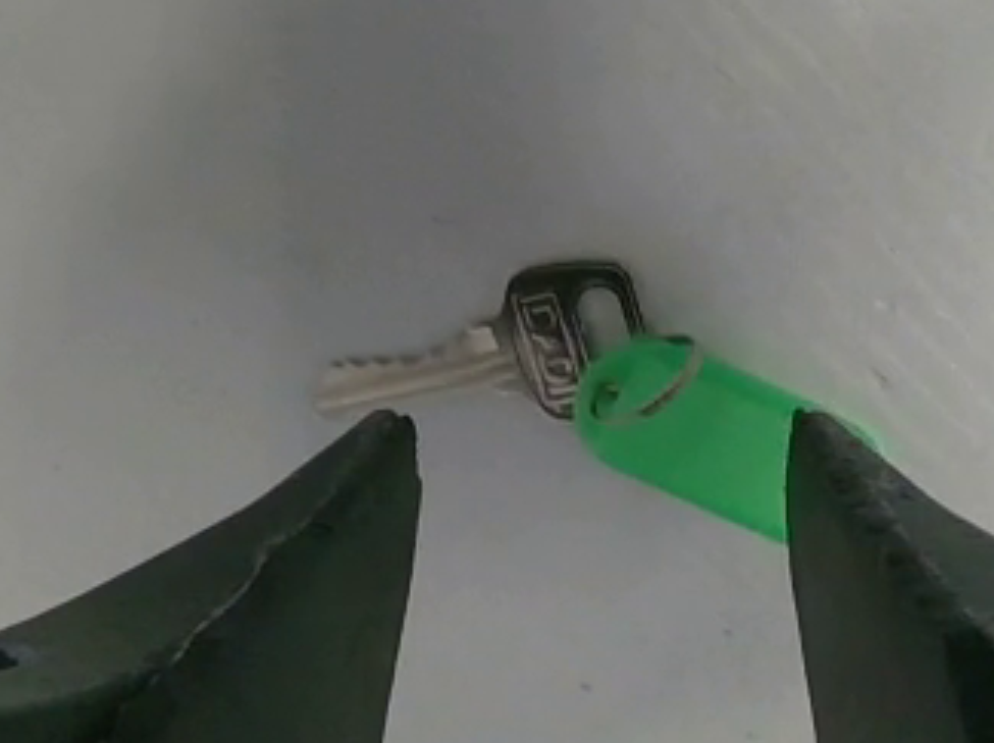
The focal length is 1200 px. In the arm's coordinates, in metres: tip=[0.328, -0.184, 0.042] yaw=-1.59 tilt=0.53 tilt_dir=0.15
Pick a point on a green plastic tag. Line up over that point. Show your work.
Green plastic tag: at (671, 414)
Spot straight below the gripper: (626, 361)
Error right in the picture ≈ 0.006 m
Error up in the picture ≈ -0.008 m
Picture right, in the arm's axes = (cos(yaw), sin(yaw)) = (cos(-1.59), sin(-1.59)) = (-0.019, -1.000)
Picture up, in the arm's axes = (-sin(yaw), cos(yaw)) = (1.000, -0.019)
Move = error right × picture right + error up × picture up = 0.006 × (-0.019, -1.000) + (-0.008) × (1.000, -0.019) = (-0.008, -0.006) m
Goal = tip + move = (0.328, -0.184) + (-0.008, -0.006) = (0.320, -0.190) m
Length of the move = √((-0.008)² + (-0.006)²) = 0.010 m
Lined up to begin with (within 0.02 m)? 0.010 < 0.02, so yes
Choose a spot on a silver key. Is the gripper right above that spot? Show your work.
Silver key: at (533, 353)
Spot straight below the gripper: (626, 361)
Error right in the picture ≈ -0.013 m
Error up in the picture ≈ 0.001 m
Picture right, in the arm's axes = (cos(yaw), sin(yaw)) = (cos(-1.59), sin(-1.59)) = (-0.019, -1.000)
Picture up, in the arm's axes = (-sin(yaw), cos(yaw)) = (1.000, -0.019)
Move = error right × picture right + error up × picture up = -0.013 × (-0.019, -1.000) + 0.001 × (1.000, -0.019) = (0.001, 0.013) m
Goal = tip + move = (0.328, -0.184) + (0.001, 0.013) = (0.329, -0.171) m
Length of the move = √(0.001² + 0.013²) = 0.013 m
Lined up (within 0.02 m)? 0.013 < 0.02, so yes
